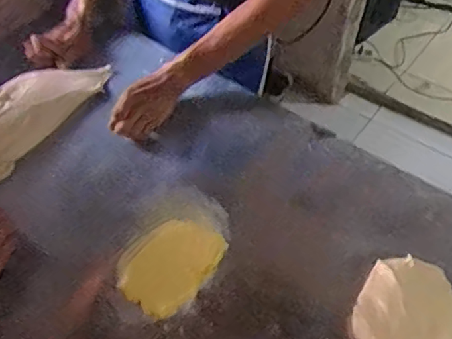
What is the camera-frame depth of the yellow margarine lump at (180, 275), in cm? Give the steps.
Edge pixels: (129, 300), (213, 230)
True size across the view ≈ 14.6 cm
Size in pixels = √((213 − 129)² + (300 − 230)²) = 109 px
Focal length ≈ 520 px
Distance from the camera = focal length × true size / size in pixels = 520 × 14.6 / 109 = 69.7 cm
